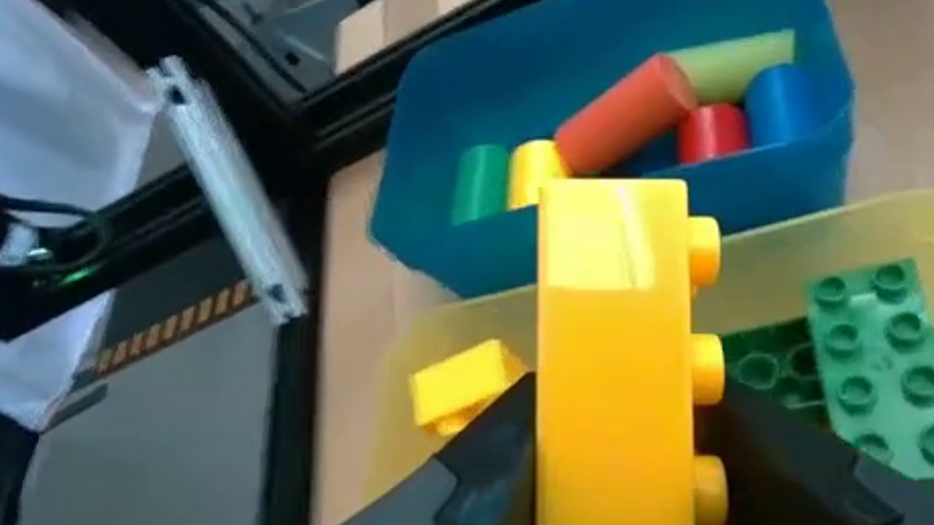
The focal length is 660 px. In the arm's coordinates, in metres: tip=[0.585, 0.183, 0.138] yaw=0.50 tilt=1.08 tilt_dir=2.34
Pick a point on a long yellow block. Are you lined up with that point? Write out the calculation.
Long yellow block: at (609, 314)
Going straight down, the gripper lands at: (625, 404)
Error right in the image ≈ 0.010 m (as if seen from straight overhead; perspective puts the point's pixel left of the landing spot)
Error up in the image ≈ -0.003 m
Image right, in the arm's axes = (cos(yaw), sin(yaw)) = (cos(0.50), sin(0.50)) = (0.878, 0.479)
Image up, in the arm's axes = (-sin(yaw), cos(yaw)) = (-0.479, 0.878)
Move = error right · image right + error up · image up = 0.010 · (0.878, 0.479) + (-0.003) · (-0.479, 0.878) = (0.010, 0.002) m
Target = tip + move = (0.585, 0.183) + (0.010, 0.002) = (0.595, 0.185) m
Distance to move = √(0.010² + 0.002²) = 0.010 m
Lined up (within 0.02 m)? 0.010 < 0.02, so yes
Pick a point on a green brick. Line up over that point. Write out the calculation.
Green brick: at (888, 367)
Going straight down, the gripper lands at: (625, 404)
Error right in the image ≈ 0.045 m
Error up in the image ≈ 0.040 m
Image right, in the arm's axes = (cos(yaw), sin(yaw)) = (cos(0.50), sin(0.50)) = (0.878, 0.479)
Image up, in the arm's axes = (-sin(yaw), cos(yaw)) = (-0.479, 0.878)
Move = error right · image right + error up · image up = 0.045 · (0.878, 0.479) + 0.040 · (-0.479, 0.878) = (0.020, 0.057) m
Target = tip + move = (0.585, 0.183) + (0.020, 0.057) = (0.605, 0.240) m
Distance to move = √(0.020² + 0.057²) = 0.060 m
Lined up already (within 0.02 m)? 0.060 ≥ 0.02, so no
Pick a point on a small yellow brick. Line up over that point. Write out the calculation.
Small yellow brick: at (458, 379)
Going straight down, the gripper lands at: (625, 404)
Error right in the image ≈ -0.075 m
Error up in the image ≈ 0.054 m
Image right, in the arm's axes = (cos(yaw), sin(yaw)) = (cos(0.50), sin(0.50)) = (0.878, 0.479)
Image up, in the arm's axes = (-sin(yaw), cos(yaw)) = (-0.479, 0.878)
Move = error right · image right + error up · image up = -0.075 · (0.878, 0.479) + 0.054 · (-0.479, 0.878) = (-0.092, 0.011) m
Target = tip + move = (0.585, 0.183) + (-0.092, 0.011) = (0.493, 0.194) m
Distance to move = √((-0.092)² + 0.011²) = 0.093 m
Lined up already (within 0.02 m)? 0.093 ≥ 0.02, so no
